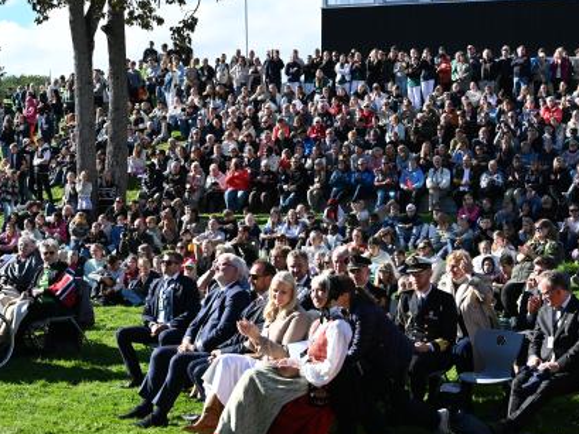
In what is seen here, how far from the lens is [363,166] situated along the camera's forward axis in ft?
77.2

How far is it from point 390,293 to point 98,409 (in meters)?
3.19

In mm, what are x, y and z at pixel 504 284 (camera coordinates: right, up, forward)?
(2625, -829, 14777)

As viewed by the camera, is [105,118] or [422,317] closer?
[422,317]

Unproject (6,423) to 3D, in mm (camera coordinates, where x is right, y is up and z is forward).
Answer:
(-2442, -1784, 10559)

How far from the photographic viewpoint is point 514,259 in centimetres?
1570

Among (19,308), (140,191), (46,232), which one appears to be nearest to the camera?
(19,308)

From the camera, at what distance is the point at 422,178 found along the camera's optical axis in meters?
22.9

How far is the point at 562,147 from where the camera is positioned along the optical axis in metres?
23.1

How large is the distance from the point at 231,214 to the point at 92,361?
31.9ft

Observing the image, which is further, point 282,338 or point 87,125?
point 87,125

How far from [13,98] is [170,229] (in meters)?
16.7

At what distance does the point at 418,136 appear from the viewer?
81.9 feet

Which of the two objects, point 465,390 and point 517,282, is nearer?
point 465,390

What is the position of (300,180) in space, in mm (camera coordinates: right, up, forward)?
(228, 737, 24409)

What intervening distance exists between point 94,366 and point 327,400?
15.6 feet

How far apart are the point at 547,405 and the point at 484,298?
1.15 meters

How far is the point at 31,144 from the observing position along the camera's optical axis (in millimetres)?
30374

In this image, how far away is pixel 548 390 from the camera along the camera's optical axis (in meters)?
9.36

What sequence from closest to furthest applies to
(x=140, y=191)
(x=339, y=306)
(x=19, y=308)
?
1. (x=339, y=306)
2. (x=19, y=308)
3. (x=140, y=191)

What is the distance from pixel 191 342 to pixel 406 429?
6.80 ft

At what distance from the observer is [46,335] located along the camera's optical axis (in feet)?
44.9

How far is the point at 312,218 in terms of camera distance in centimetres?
2172
